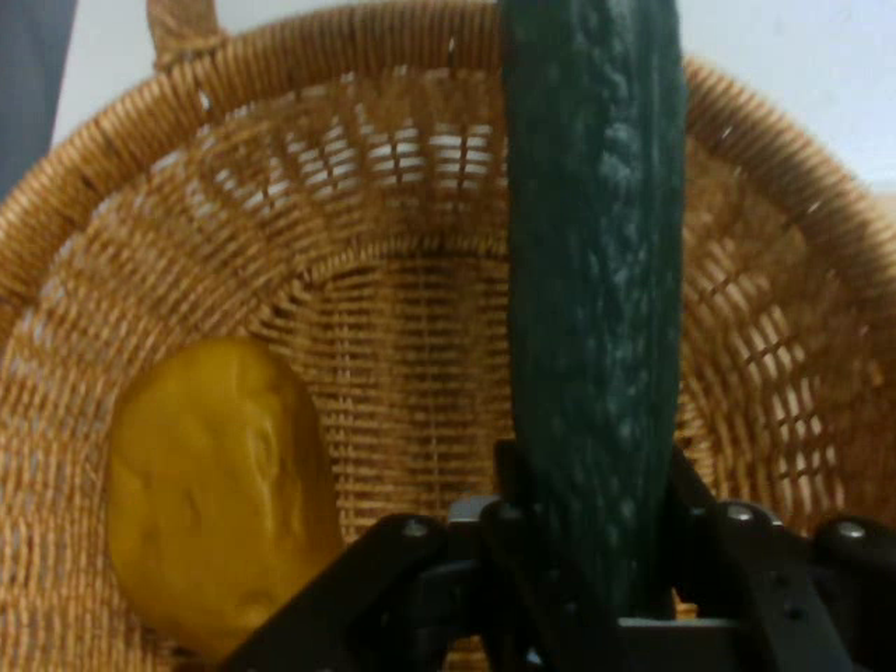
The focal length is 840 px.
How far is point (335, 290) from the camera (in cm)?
28.1
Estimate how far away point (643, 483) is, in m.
0.143
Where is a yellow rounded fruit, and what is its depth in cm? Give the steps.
Position in the image: (219, 490)
Edges: (106, 528), (329, 471)
Span in the image = sqrt((329 - 106)^2 + (528 - 471)^2) = 230 px
True span: about 6.1 cm
Depth = focal length * true span / span in the image = 840 * 6.1 / 230 = 22.3 cm
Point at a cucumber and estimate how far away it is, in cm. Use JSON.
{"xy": [597, 282], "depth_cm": 13.5}
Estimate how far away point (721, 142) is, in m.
0.213
